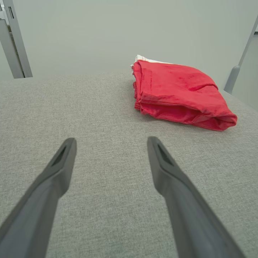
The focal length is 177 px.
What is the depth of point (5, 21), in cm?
60.5
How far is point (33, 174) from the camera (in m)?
0.200
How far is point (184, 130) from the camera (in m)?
0.257
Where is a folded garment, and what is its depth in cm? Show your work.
Position in the image: (180, 93)
Edge pixels: (133, 83), (227, 104)
Size in the image = √((227 - 133)² + (104 - 83)²) = 96 px
Real size ≈ 13.9 cm
Distance from the camera = focal length · real size / size in the image = 177 · 13.9 / 96 = 25.6 cm
